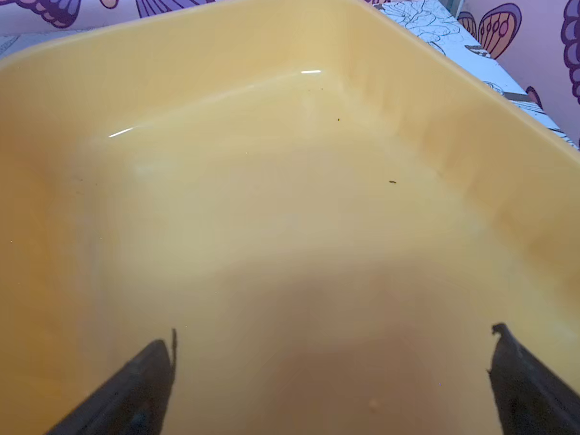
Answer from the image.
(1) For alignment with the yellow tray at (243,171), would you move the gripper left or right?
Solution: left
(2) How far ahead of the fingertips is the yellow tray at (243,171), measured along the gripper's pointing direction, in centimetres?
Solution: 14
